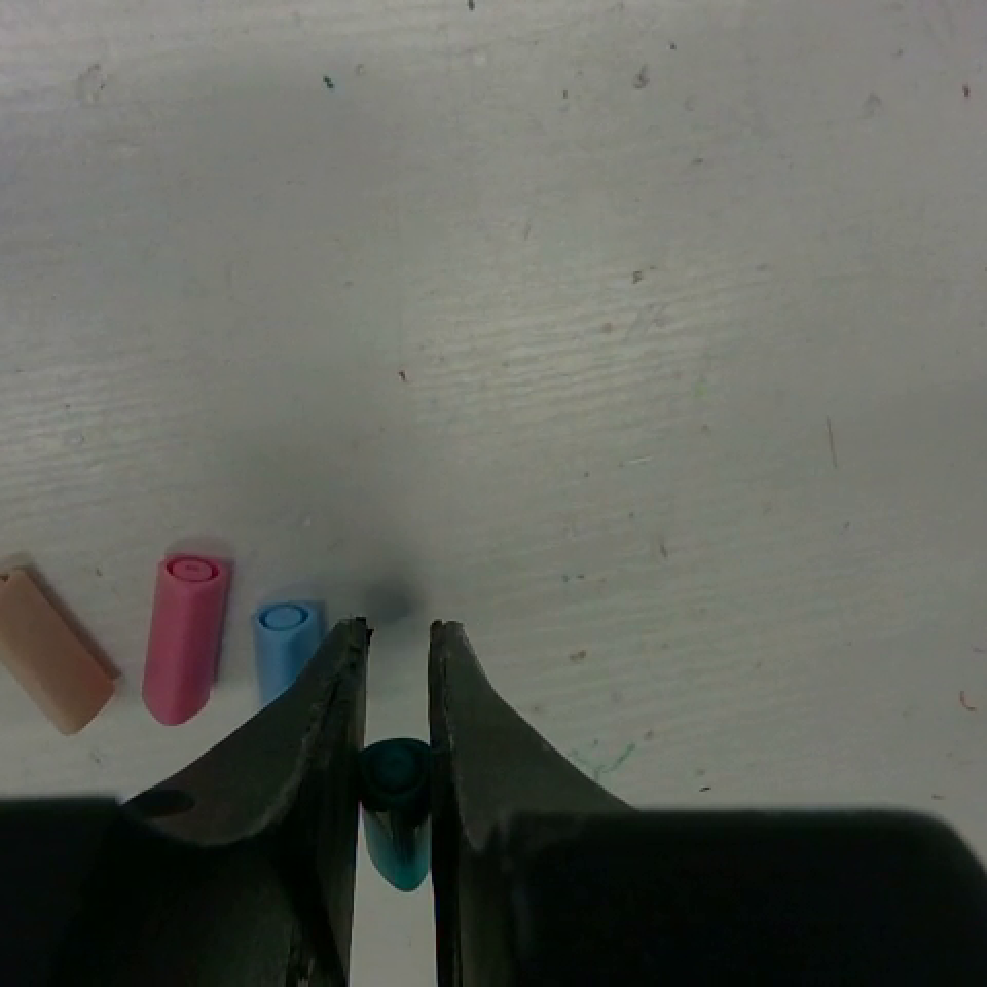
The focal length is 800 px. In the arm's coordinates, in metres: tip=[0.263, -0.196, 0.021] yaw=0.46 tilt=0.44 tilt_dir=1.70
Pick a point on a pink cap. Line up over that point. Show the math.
Pink cap: pixel (177, 677)
Going straight down, the gripper lands at: (405, 596)
Error right in the picture: about -0.044 m
Error up in the picture: about -0.008 m
Picture right, in the arm's axes = (cos(yaw), sin(yaw)) = (cos(0.46), sin(0.46)) = (0.896, 0.444)
Picture up, in the arm's axes = (-sin(yaw), cos(yaw)) = (-0.444, 0.896)
Move = error right * picture right + error up * picture up = -0.044 * (0.896, 0.444) + (-0.008) * (-0.444, 0.896) = (-0.036, -0.027) m
New position = tip + move = (0.263, -0.196) + (-0.036, -0.027) = (0.227, -0.223) m
Length of the move = sqrt((-0.036)^2 + (-0.027)^2) = 0.045 m
Lined up to begin with (within 0.02 m)? 0.045 >= 0.02, so no
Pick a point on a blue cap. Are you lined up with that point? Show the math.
Blue cap: pixel (286, 632)
Going straight down, the gripper lands at: (405, 596)
Error right in the picture: about -0.023 m
Error up in the picture: about -0.002 m
Picture right, in the arm's axes = (cos(yaw), sin(yaw)) = (cos(0.46), sin(0.46)) = (0.896, 0.444)
Picture up, in the arm's axes = (-sin(yaw), cos(yaw)) = (-0.444, 0.896)
Move = error right * picture right + error up * picture up = -0.023 * (0.896, 0.444) + (-0.002) * (-0.444, 0.896) = (-0.020, -0.012) m
New position = tip + move = (0.263, -0.196) + (-0.020, -0.012) = (0.243, -0.208) m
Length of the move = sqrt((-0.020)^2 + (-0.012)^2) = 0.023 m
Lined up (within 0.02 m)? 0.023 >= 0.02, so no
